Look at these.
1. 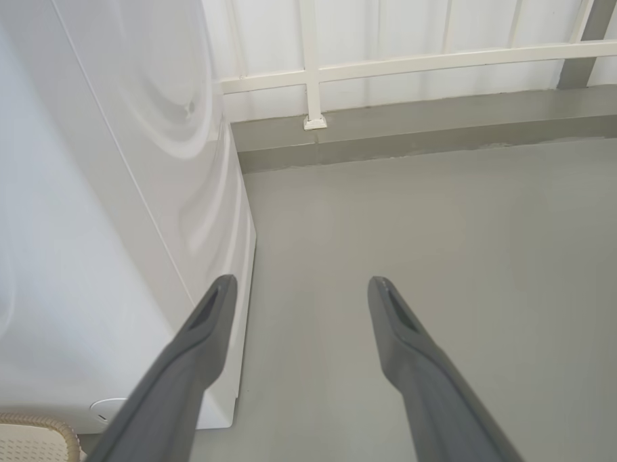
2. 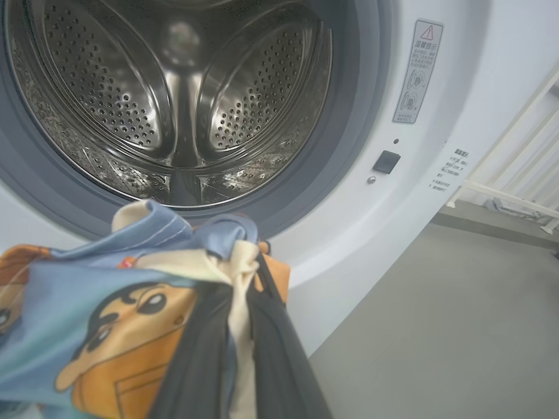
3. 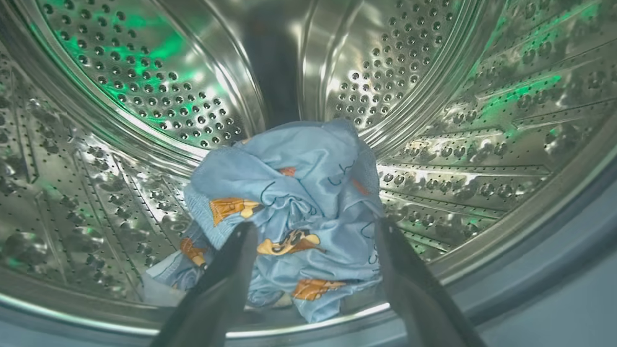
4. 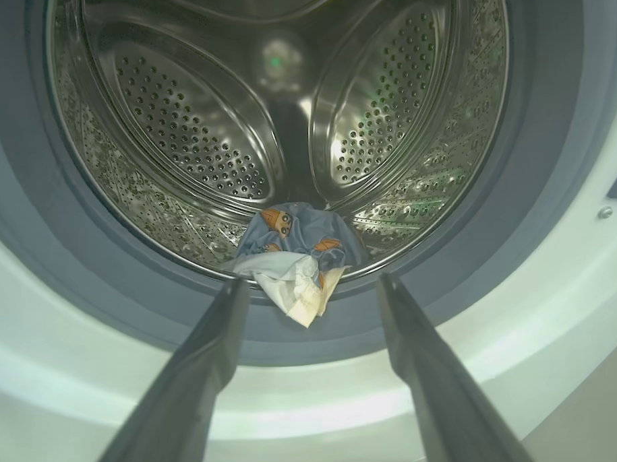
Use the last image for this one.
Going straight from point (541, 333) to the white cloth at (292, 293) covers 19.5cm.
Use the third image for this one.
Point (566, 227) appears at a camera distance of 13.9cm.
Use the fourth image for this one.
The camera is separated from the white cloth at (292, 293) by 26.3cm.
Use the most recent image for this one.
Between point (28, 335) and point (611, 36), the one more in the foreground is point (611, 36).
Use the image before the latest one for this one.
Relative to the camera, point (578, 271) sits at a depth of 12.7cm.
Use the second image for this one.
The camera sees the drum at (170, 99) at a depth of 52.5cm.
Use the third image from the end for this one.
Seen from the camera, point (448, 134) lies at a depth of 27.8cm.
